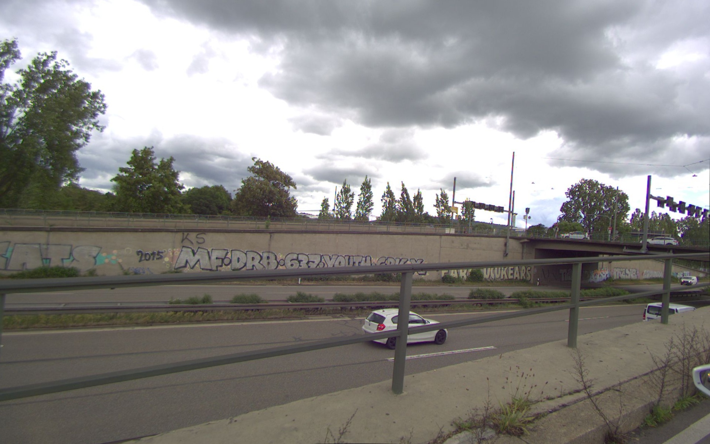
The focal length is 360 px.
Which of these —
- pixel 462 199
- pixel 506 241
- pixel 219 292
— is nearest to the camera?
pixel 219 292

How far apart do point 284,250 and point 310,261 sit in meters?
2.92

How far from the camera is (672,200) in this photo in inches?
1892

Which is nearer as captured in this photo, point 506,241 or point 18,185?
point 18,185

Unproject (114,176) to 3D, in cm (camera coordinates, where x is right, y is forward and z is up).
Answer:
(-2483, 3716, 473)

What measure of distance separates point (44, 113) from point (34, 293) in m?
22.7

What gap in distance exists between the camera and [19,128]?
37.9m

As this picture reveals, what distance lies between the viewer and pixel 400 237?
42615 millimetres

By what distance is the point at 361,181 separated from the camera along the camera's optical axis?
52.6 meters

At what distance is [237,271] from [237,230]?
359 centimetres

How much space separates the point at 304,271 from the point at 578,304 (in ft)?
82.1

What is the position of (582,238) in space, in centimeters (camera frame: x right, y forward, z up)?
(3012, 4873, -171)

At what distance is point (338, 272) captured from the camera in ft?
125

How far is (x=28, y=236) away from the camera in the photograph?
2548cm

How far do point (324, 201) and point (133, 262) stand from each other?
25.6m

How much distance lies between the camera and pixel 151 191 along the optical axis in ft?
119

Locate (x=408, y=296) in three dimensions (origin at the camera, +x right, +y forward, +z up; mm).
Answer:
(3391, 24125, -4588)

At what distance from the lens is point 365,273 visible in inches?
1543

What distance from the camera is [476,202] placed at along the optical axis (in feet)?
247

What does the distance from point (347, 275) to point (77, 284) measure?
890 inches

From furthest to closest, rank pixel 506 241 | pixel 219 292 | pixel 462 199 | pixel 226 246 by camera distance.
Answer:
1. pixel 462 199
2. pixel 506 241
3. pixel 226 246
4. pixel 219 292

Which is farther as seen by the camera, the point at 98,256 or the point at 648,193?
the point at 648,193

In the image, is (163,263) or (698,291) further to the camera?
(698,291)
